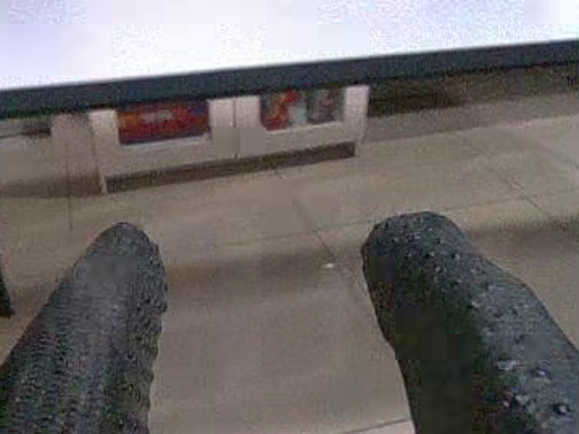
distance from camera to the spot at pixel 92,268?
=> The camera is 8.4 cm from the spot at pixel 92,268.
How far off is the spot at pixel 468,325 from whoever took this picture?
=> I'd say 7.5 cm.
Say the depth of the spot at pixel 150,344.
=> 8.9 cm.
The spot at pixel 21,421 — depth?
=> Looks like 5.9 cm.
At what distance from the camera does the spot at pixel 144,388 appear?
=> About 8.3 cm from the camera.
